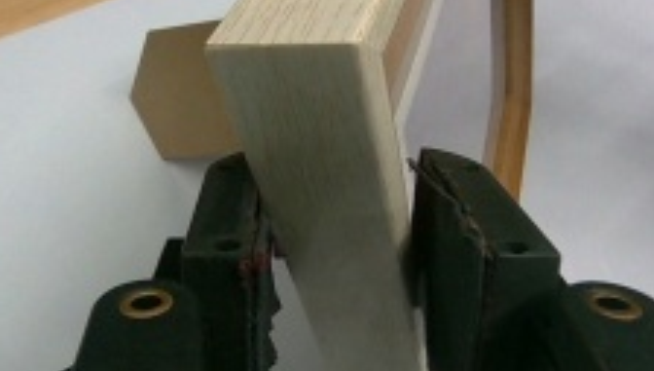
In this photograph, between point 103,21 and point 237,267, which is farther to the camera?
point 103,21

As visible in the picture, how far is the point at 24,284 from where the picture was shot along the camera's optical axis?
0.804ft

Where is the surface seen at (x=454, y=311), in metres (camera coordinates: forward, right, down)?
(0.086, 0.017, 0.017)

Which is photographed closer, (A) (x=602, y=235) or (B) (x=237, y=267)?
(B) (x=237, y=267)

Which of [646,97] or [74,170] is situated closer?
[74,170]

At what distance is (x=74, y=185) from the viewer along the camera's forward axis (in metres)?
0.280

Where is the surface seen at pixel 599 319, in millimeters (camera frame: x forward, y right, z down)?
(69, 29, 14)

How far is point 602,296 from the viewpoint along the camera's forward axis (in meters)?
0.074

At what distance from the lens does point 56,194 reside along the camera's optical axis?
0.901ft

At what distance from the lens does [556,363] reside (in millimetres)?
72

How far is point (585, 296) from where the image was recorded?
7.3 cm

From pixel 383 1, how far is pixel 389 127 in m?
0.017

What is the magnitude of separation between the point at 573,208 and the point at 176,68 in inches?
8.16

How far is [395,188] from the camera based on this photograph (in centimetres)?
9.0

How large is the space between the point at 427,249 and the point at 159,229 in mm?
198

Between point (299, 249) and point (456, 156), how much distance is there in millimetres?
29

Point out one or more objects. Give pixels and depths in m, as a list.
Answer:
- small light-wood block (179,97): 0.271 m

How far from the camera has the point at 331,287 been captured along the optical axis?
0.101 metres
